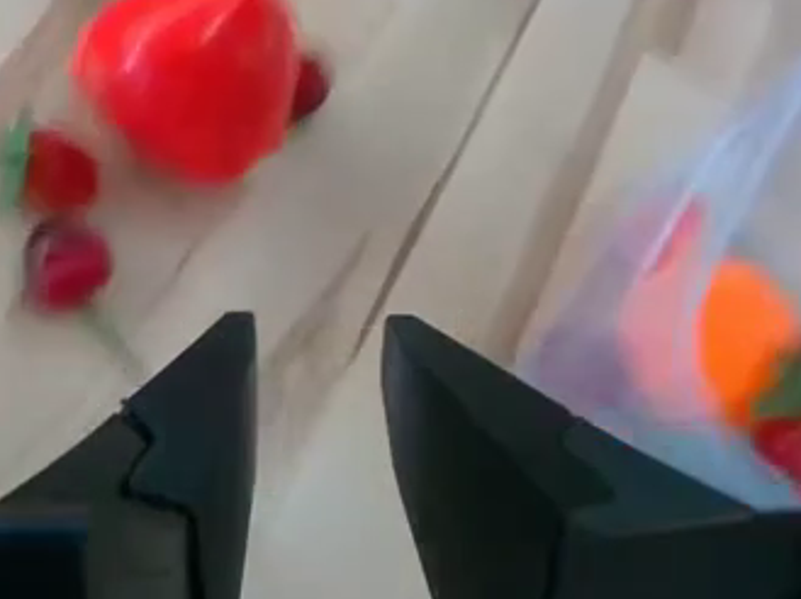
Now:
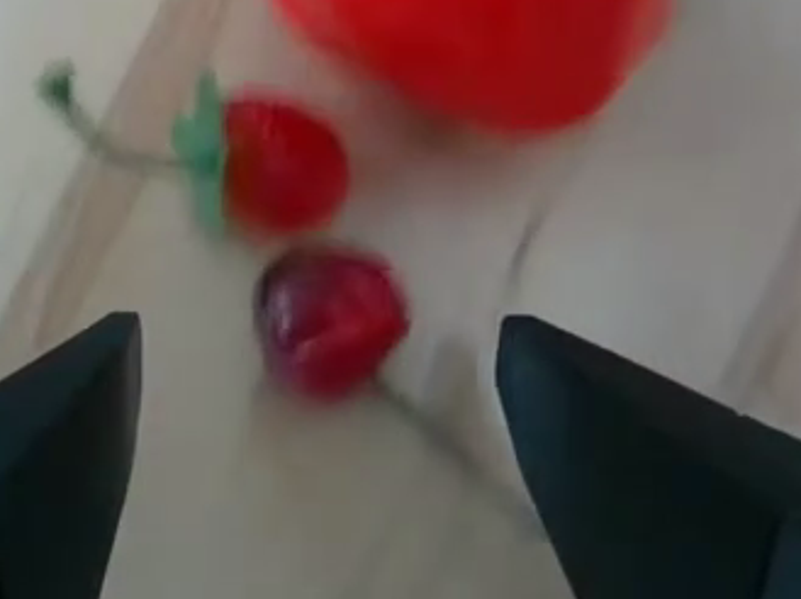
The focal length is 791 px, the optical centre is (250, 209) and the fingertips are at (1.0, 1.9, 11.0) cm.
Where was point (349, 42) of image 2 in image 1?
[111, 117]
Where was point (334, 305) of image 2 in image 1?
[76, 251]
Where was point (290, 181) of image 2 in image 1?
[62, 180]
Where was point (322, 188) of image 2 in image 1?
[80, 189]
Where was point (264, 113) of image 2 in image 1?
[54, 140]
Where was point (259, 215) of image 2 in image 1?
[39, 195]
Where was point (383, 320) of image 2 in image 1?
[100, 267]
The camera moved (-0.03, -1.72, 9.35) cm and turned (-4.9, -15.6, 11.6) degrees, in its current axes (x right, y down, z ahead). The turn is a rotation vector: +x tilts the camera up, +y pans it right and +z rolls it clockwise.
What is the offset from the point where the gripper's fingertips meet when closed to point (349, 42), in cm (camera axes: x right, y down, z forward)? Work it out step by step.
Same point in image 1: (111, 117)
Lens distortion: small
Corrected for the turn = (111, 117) rotated by (4.9, 15.6, -11.6) degrees = (304, 58)
Disparity in x = 304 - 349 = -45 px
Pixels from centre = 304 - 250 = 54 px
Depth = (focal length * move right - pixels from centre * move ahead) / disparity = (791 * (-0.03) - 54 * 9.35) / (-45) = (-23.73 - 504.9) / (-45) = -528.63 / (-45) = 11.7 cm
Right of the camera = (x - centre x) * depth / focal length = (349 - 250) * 11.7 / 791 = 1.5 cm
Down from the camera = (y - centre y) * depth / focal length = (42 - 209) * 11.7 / 791 = -2.5 cm
Offset = (right, down, depth) - fingertips = (1.5, -2.5, 11.7) - (1.0, 1.9, 11.0) = (0.5, -4.4, 0.7) cm
Would closing now pinch that exact spot? no
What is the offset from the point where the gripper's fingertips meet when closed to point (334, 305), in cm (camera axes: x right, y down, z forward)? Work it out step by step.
Same point in image 1: (76, 251)
Lens distortion: small
Corrected for the turn = (76, 251) rotated by (4.9, 15.6, -11.6) degrees = (298, 195)
Disparity in y = 195 - 305 = -110 px
Pixels from centre = 195 - 209 = -14 px
Depth = (focal length * move down - pixels from centre * move ahead) / disparity = (791 * (-1.72) - (-14) * 9.35) / (-110) = (-1360.52 - (-130.9)) / (-110) = -1229.62 / (-110) = 11.2 cm
Right of the camera = (x - centre x) * depth / focal length = (334 - 250) * 11.2 / 791 = 1.2 cm
Down from the camera = (y - centre y) * depth / focal length = (305 - 209) * 11.2 / 791 = 1.4 cm
Offset = (right, down, depth) - fingertips = (1.2, 1.4, 11.2) - (1.0, 1.9, 11.0) = (0.2, -0.5, 0.2) cm
Would closing now pinch that exact spot? yes
